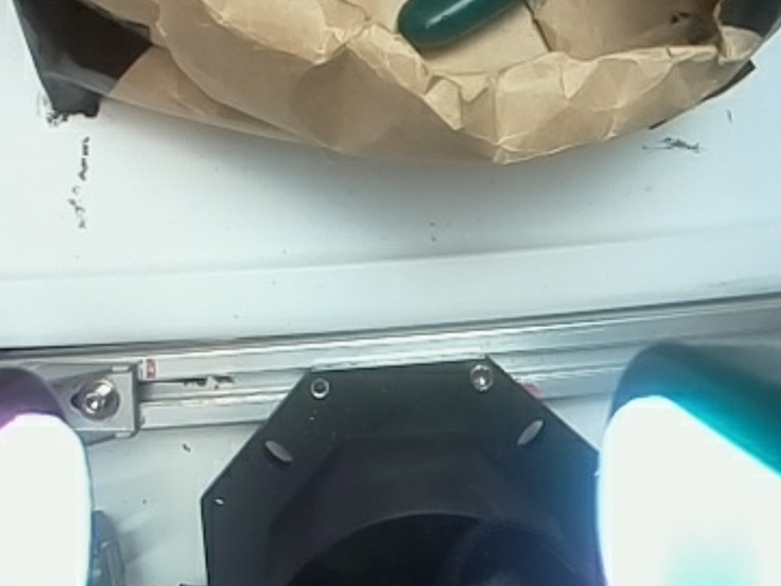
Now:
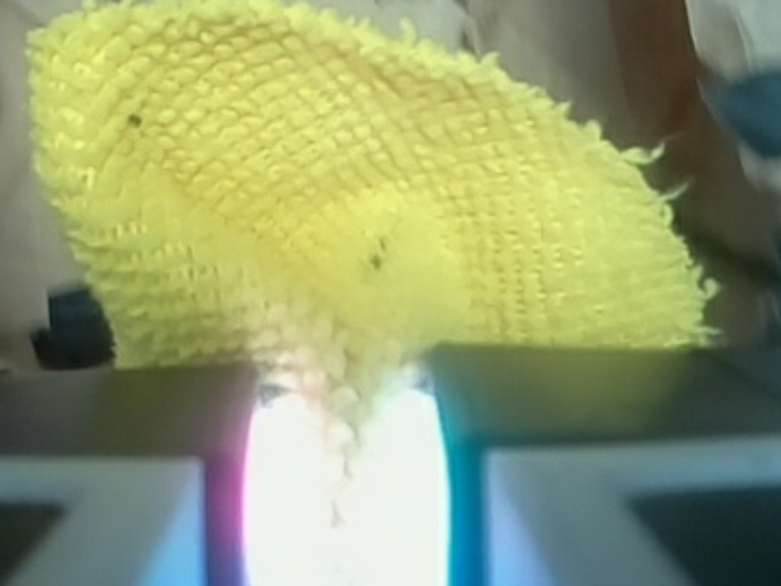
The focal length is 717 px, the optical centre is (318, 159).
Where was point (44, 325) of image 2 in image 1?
hidden
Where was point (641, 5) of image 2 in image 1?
out of view
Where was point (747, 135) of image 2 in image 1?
out of view
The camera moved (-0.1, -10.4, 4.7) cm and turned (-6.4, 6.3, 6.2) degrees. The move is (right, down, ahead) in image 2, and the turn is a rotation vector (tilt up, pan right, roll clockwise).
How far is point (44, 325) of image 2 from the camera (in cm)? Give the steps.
Match in image 1: hidden, so can't triangulate
Depth ≈ 22.4 cm
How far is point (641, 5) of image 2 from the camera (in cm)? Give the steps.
Match in image 1: out of view, so can't triangulate
Depth ≈ 23.0 cm
